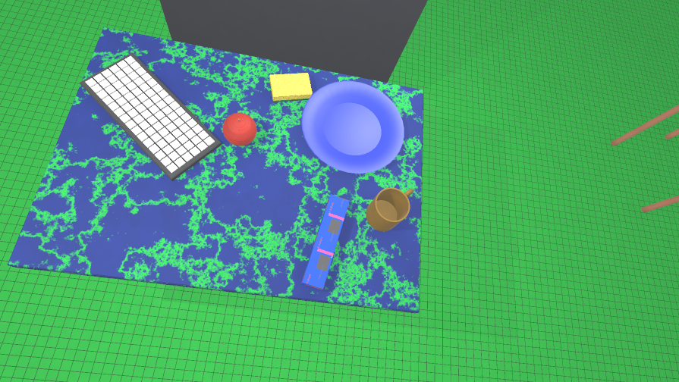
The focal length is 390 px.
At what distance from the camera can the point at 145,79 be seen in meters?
0.860

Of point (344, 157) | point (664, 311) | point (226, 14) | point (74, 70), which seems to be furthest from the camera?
point (664, 311)

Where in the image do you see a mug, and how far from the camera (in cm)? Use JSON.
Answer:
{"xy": [388, 208], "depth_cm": 87.4}

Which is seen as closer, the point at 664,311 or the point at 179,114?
the point at 179,114

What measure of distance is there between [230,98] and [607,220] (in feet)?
6.301

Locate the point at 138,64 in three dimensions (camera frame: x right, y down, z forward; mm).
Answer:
(-450, -284, 870)

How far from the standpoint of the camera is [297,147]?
88.9 cm

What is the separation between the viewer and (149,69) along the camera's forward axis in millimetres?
876

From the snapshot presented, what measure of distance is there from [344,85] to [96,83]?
1.802 feet

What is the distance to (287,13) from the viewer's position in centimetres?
123.3

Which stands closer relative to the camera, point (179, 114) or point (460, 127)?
point (179, 114)

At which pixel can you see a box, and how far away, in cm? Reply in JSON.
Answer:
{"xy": [325, 243], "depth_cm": 78.8}

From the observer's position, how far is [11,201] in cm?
146.6

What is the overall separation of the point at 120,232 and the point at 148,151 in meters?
0.174

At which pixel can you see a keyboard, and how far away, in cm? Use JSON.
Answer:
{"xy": [151, 115], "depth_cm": 83.6}

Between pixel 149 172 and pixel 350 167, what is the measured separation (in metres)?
0.428

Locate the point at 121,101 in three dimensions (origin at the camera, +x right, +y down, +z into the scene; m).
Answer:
(-0.466, -0.191, 0.833)

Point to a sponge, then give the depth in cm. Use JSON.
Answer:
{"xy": [290, 87], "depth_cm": 90.9}

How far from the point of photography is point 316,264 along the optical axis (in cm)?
77.0

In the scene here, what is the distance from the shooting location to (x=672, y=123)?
2239mm

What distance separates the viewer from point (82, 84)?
83.3cm
